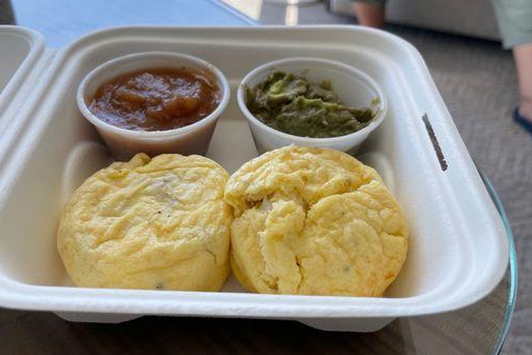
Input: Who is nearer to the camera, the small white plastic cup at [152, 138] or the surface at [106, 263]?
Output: the surface at [106, 263]
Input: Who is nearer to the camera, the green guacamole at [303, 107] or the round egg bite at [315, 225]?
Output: the round egg bite
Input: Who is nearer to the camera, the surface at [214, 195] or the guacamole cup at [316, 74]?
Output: the surface at [214, 195]
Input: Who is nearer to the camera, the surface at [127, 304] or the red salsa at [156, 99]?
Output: the surface at [127, 304]
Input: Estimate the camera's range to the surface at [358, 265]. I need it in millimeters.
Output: 281 millimeters
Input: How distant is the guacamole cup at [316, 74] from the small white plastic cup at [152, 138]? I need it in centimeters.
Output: 8.0 centimeters
